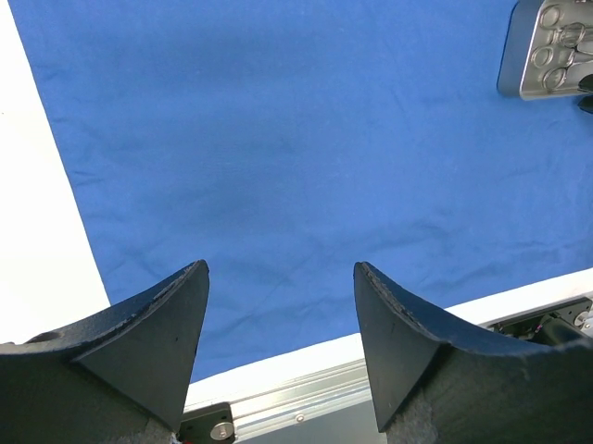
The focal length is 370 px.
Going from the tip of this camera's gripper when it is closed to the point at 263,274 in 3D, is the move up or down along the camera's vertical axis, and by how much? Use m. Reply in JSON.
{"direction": "down", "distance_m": 0.031}

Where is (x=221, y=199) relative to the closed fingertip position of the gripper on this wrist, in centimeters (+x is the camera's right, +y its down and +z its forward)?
(-5.9, -4.1, 17.2)

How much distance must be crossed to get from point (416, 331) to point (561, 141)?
1.541ft

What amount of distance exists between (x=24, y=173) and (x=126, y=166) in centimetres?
7.0

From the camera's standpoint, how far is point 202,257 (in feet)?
1.111

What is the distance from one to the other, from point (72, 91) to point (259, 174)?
0.152 m

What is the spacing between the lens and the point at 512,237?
18.48 inches

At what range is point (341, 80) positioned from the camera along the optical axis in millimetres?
314

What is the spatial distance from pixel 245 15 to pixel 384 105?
145 mm

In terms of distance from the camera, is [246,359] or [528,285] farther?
[528,285]

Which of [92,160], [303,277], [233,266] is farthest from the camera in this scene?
[303,277]

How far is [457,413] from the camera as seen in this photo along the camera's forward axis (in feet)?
0.198

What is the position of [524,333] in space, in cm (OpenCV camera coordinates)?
(36.6, 17.1, 57.3)

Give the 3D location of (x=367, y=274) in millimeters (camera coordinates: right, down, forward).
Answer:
(25, 17, 126)

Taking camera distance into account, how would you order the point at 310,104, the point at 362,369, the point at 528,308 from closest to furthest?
the point at 310,104, the point at 362,369, the point at 528,308

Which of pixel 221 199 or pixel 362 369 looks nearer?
pixel 221 199

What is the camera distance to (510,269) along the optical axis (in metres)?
0.496

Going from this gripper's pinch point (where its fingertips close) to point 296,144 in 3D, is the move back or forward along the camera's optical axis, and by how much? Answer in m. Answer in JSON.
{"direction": "forward", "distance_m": 0.174}

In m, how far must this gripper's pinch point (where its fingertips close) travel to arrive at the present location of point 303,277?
0.240

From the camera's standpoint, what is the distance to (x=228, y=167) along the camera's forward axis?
1.022ft

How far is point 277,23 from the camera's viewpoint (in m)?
0.279

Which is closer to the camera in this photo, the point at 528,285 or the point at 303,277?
the point at 303,277

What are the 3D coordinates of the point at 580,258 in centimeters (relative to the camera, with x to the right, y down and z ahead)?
(42.7, 4.8, 53.8)

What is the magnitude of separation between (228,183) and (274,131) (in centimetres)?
6.0

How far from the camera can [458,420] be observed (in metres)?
0.061

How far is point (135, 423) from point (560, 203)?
0.552 metres

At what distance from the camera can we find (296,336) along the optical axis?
1.381 ft
